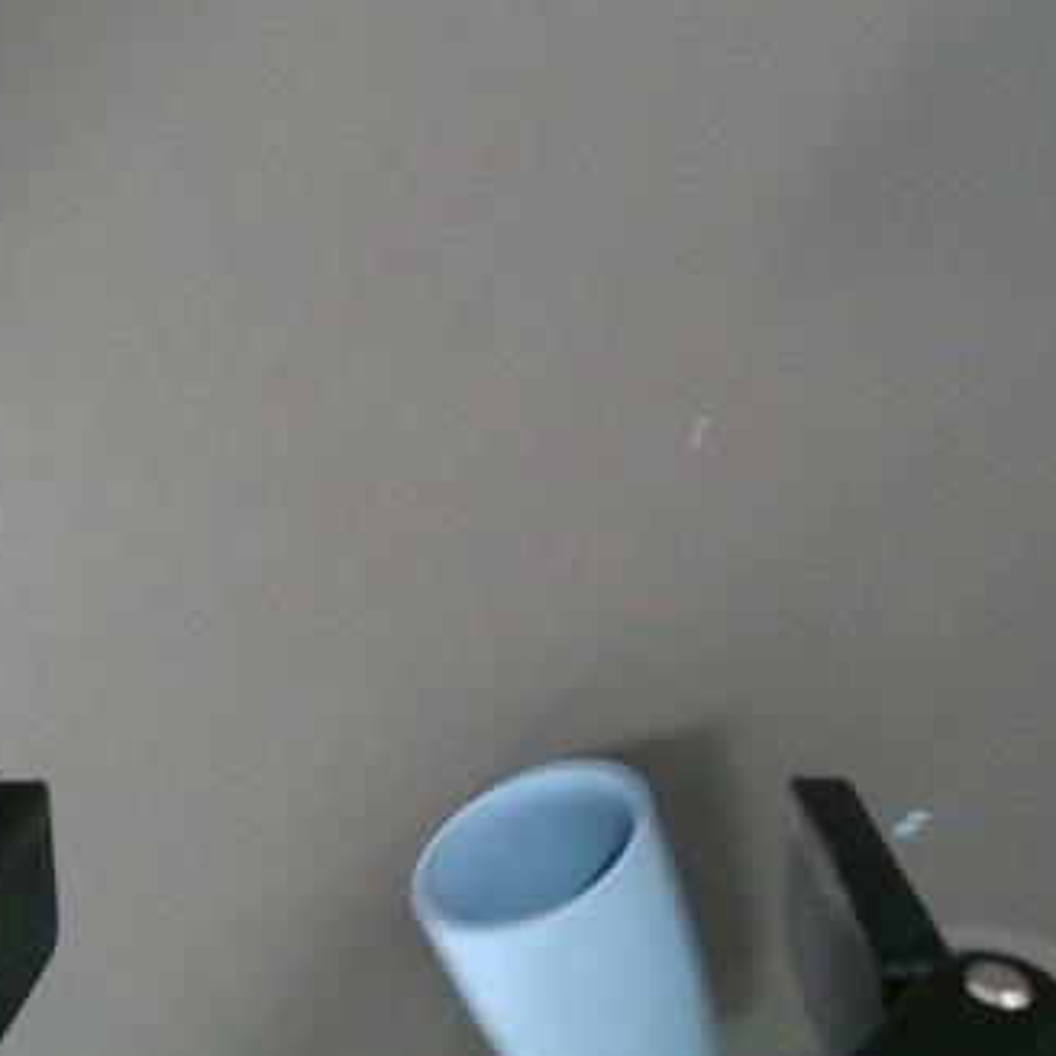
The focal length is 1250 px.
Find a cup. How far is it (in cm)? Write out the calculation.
Location: (573, 947)
Opposite edges: (467, 1006), (692, 926)
Size in pixels = √((692 − 467)² + (1006 − 926)²) = 239 px
Real size ≈ 7.3 cm
Depth = focal length × real size ÷ size in pixels = 1250 × 7.3 ÷ 239 = 38.2 cm
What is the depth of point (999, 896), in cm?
42.9
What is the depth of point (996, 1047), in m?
0.097
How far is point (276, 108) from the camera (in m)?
0.397
